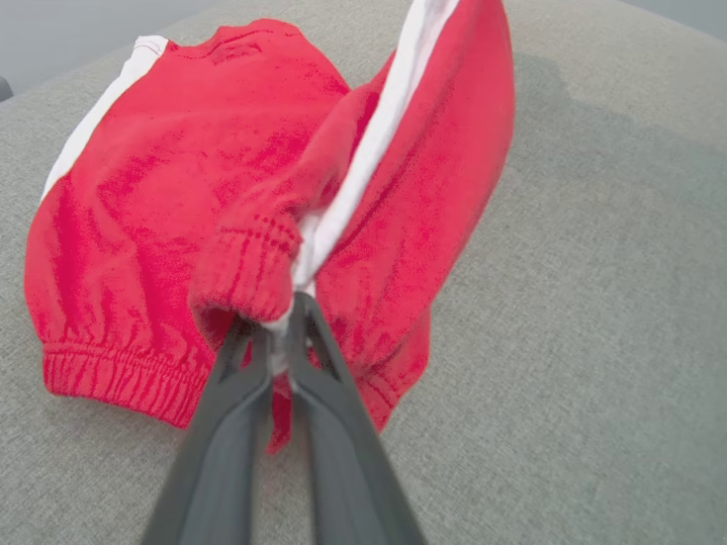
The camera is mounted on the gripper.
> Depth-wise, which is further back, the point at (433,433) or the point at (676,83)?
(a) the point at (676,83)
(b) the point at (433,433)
(a)
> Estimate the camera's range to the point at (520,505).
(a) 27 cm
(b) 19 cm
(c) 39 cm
(b)
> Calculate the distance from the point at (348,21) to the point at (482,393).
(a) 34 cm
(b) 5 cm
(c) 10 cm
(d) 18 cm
(a)
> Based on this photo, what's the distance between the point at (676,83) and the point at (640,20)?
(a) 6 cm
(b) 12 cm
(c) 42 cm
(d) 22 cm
(b)
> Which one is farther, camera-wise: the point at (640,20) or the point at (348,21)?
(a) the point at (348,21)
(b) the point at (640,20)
(b)
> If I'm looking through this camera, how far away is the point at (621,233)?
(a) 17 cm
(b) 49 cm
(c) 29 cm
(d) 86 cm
(c)
